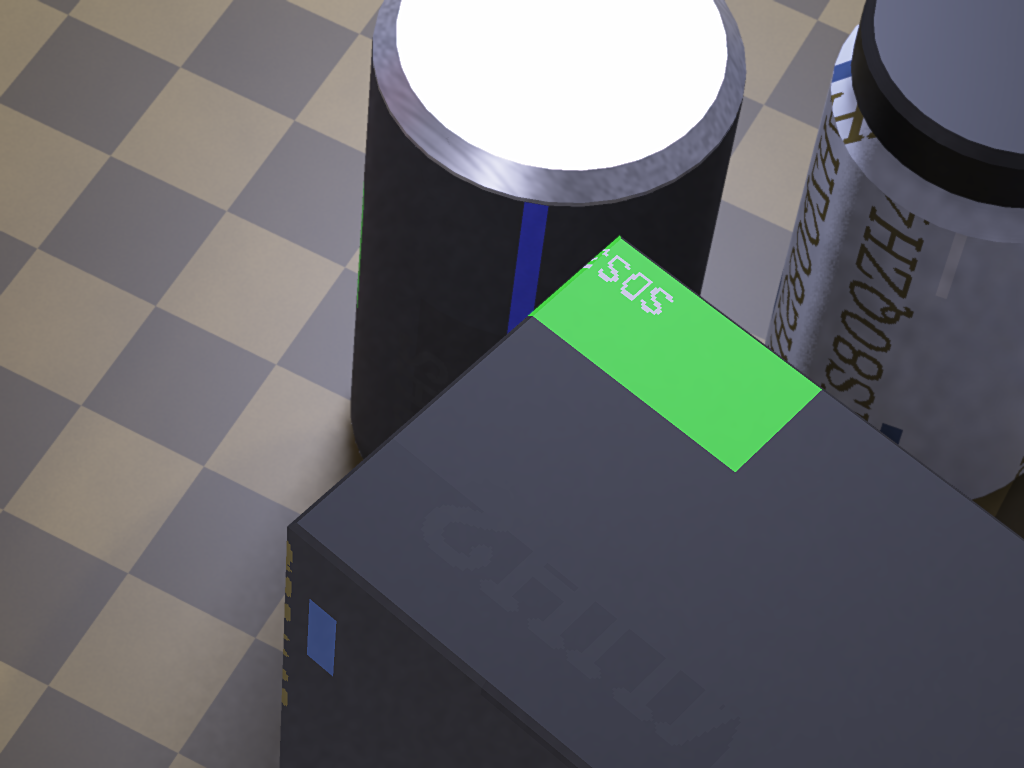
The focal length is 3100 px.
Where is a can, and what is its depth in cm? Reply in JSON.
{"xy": [526, 170], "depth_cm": 52.6}
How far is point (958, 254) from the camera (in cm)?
56.3
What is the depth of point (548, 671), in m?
0.361
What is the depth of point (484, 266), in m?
0.545
